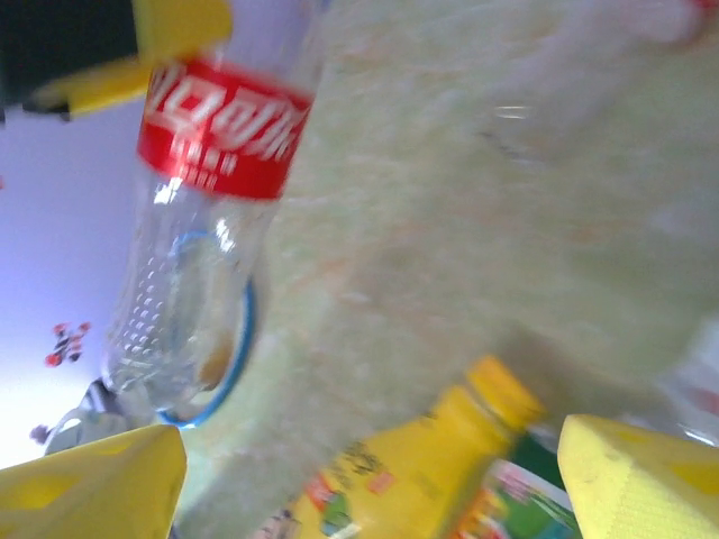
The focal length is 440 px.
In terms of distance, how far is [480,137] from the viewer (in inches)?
13.30

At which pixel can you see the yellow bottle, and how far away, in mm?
[451,472], 222 mm

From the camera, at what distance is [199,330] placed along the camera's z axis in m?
0.21

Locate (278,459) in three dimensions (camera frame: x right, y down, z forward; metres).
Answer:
(-0.068, 0.153, 0.351)

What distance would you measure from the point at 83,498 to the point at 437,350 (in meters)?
0.25

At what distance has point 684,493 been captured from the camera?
0.06 meters

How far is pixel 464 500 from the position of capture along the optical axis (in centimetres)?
22.3

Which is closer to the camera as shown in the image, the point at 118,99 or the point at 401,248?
the point at 118,99

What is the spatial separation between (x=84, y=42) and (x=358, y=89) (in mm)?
382

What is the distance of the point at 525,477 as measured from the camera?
0.18 m

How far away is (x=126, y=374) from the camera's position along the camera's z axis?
0.21m

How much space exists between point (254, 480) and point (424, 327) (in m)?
0.19

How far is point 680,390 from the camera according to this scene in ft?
0.68

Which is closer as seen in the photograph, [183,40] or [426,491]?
[183,40]

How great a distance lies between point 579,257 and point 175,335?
227 millimetres

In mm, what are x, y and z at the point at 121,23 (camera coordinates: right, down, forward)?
(-62, -64, 112)

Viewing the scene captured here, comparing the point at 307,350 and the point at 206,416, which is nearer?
the point at 307,350

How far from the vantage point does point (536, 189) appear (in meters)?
0.29
